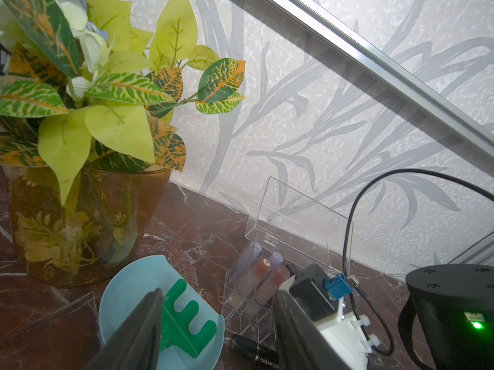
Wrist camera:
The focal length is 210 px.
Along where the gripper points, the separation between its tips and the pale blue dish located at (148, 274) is 5.6in.
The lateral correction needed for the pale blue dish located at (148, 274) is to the left.
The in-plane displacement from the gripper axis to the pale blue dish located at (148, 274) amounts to 3.7in to the left and 5.7in down.
